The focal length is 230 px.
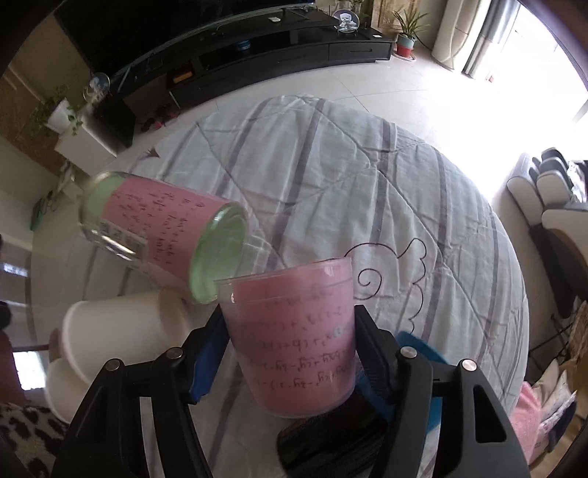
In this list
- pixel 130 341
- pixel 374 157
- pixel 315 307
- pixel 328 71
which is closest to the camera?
pixel 315 307

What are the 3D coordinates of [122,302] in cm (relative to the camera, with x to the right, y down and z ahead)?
(-10.5, 3.2, 11.2)

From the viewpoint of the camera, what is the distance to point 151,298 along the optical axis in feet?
0.377

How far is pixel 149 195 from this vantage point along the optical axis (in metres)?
0.113

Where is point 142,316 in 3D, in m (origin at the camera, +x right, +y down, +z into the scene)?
(-0.085, 0.037, 0.107)

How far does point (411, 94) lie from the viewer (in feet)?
3.474

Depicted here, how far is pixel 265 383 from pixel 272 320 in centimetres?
3.2

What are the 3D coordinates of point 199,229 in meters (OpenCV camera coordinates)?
(-0.043, -0.011, 0.103)

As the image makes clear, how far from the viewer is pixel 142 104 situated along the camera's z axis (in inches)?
48.02

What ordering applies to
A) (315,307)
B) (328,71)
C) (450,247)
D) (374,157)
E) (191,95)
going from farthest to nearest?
(328,71) > (191,95) > (374,157) > (450,247) > (315,307)

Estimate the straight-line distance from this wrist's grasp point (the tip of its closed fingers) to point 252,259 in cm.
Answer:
5.2

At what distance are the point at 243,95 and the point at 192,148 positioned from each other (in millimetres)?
1280

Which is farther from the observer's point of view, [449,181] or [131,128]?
[131,128]

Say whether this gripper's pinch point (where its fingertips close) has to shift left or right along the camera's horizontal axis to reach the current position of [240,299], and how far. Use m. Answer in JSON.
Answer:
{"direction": "left", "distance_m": 0.020}

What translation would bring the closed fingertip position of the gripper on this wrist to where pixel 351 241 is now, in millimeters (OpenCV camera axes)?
(43, -44, 28)

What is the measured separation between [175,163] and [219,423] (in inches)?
9.07

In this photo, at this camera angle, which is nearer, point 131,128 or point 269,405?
point 269,405

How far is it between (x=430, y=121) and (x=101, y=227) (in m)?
1.528

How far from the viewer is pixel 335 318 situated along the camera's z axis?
0.274 ft

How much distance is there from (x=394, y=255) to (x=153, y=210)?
16.0 cm

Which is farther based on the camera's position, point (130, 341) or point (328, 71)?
point (328, 71)

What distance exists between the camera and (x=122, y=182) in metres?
0.121

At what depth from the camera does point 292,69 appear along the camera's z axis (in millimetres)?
1103

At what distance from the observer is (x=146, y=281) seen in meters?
0.163

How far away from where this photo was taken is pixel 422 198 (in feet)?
0.525

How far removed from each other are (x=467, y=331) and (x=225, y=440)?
8.33 inches

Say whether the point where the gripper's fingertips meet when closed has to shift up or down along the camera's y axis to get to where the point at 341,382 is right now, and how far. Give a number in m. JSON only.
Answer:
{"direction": "down", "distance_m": 0.020}
